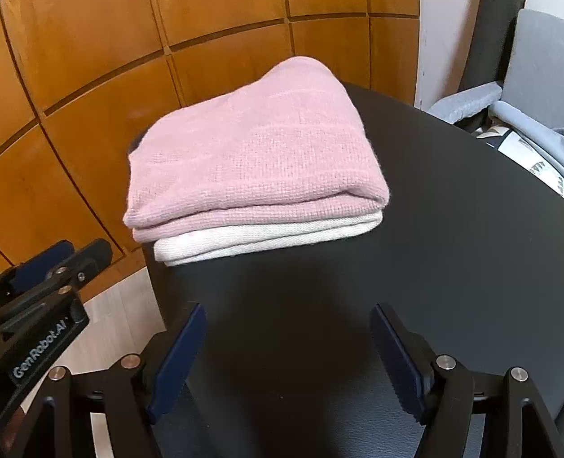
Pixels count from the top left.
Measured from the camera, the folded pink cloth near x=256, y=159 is 22.5 centimeters away.
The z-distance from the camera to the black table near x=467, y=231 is 27.3 centimeters.
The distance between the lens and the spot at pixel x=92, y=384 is 6.3 centimeters.
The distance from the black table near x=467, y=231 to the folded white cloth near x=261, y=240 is 23.8 centimeters.
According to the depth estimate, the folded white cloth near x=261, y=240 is 26.3 centimeters from the camera.
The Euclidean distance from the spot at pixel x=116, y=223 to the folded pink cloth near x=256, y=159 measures 76.3 centimeters.
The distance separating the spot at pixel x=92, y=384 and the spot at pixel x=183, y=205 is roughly 16.8 centimeters.
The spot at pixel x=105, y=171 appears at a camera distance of 66.7 centimeters.
